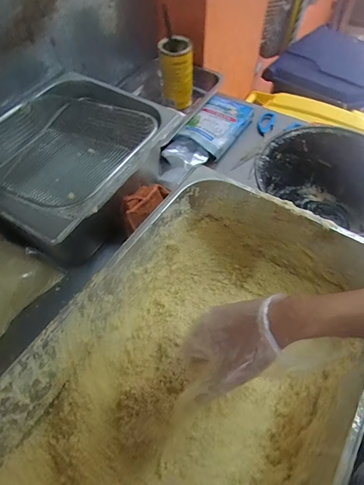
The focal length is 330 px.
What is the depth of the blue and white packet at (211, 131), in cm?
74.5
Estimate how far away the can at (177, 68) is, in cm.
76.2
